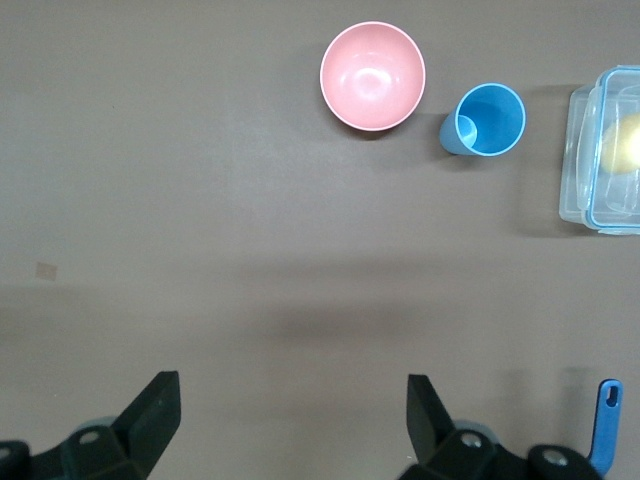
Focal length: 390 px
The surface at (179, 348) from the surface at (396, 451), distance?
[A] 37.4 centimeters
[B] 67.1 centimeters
A
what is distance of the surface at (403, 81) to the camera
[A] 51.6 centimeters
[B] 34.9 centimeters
A
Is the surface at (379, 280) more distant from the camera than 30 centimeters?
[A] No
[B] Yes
B
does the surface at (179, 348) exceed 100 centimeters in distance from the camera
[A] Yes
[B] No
B
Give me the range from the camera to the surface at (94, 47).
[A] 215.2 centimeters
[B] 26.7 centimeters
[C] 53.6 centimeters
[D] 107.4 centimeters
C
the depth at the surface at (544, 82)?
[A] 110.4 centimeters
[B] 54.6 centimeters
B
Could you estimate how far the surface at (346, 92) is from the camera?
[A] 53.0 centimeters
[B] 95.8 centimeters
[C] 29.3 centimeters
A
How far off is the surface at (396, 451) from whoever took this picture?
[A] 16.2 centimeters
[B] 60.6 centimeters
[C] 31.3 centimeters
B
